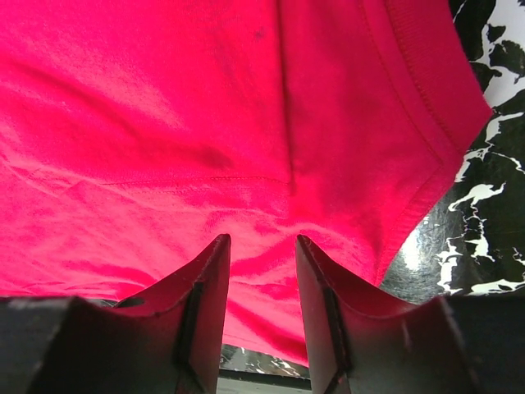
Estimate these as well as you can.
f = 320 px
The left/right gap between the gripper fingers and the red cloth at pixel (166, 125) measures 4 cm to the left.
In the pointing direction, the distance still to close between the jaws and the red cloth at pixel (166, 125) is 3 cm.
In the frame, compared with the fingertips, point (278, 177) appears higher.
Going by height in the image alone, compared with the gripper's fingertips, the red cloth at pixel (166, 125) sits higher.
